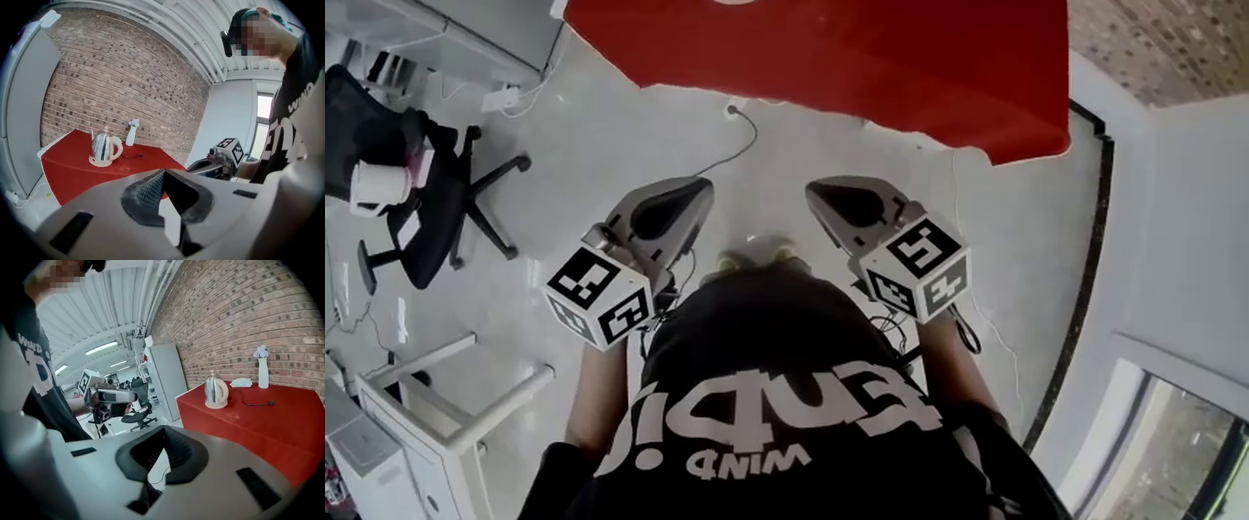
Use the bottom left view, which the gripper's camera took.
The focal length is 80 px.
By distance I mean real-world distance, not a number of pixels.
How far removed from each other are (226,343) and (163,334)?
1536mm

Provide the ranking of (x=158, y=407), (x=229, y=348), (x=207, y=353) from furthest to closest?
1. (x=158, y=407)
2. (x=207, y=353)
3. (x=229, y=348)

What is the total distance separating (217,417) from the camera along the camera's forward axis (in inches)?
14.53

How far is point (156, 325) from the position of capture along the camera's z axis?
1.771m

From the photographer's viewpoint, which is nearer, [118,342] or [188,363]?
[188,363]

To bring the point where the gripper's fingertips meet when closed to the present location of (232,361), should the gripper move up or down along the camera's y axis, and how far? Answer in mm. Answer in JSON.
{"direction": "up", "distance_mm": 336}

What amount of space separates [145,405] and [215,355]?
1.358 meters

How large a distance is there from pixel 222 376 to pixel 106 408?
1120 millimetres

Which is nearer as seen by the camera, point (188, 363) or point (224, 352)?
point (224, 352)

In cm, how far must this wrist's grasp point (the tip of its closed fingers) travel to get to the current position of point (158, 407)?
236.6

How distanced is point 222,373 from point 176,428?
102.8 centimetres

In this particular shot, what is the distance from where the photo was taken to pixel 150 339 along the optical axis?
4.072 ft

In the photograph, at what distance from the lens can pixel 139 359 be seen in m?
2.450

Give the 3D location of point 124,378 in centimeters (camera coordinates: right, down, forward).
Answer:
(-232.3, -60.7, 430.8)

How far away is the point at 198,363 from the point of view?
111.6 cm

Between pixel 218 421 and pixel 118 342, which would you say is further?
pixel 118 342

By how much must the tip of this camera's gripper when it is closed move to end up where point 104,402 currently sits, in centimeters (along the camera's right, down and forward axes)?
(-15.7, -1.3, 7.6)

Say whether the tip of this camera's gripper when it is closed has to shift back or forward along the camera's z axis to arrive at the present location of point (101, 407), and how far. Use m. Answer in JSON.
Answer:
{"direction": "forward", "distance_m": 0.092}

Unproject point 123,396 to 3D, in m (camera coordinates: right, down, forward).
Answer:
(-0.098, 0.022, 0.179)

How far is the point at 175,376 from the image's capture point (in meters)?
1.428

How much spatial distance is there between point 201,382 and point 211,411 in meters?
0.876

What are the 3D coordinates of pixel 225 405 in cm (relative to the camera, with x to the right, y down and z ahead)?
(40.9, 11.7, 41.4)

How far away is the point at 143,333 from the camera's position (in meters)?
2.375

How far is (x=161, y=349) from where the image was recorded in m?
1.279

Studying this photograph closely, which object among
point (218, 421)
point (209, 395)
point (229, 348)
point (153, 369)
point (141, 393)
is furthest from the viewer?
point (141, 393)

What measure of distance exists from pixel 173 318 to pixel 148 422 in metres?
2.164

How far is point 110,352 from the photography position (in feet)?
11.236
